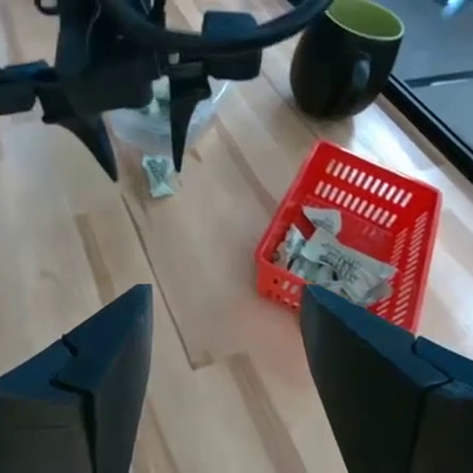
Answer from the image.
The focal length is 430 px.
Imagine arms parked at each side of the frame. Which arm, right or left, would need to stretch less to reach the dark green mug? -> Right.
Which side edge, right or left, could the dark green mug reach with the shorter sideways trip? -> Right.
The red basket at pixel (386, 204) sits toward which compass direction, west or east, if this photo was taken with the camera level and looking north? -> East.
